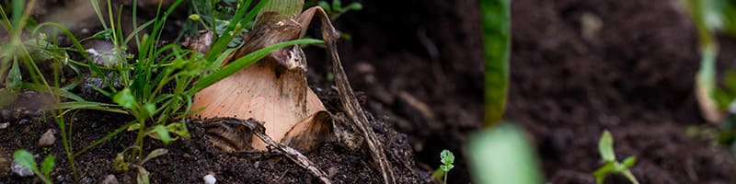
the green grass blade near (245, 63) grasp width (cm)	0.5
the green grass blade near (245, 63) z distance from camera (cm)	58.1
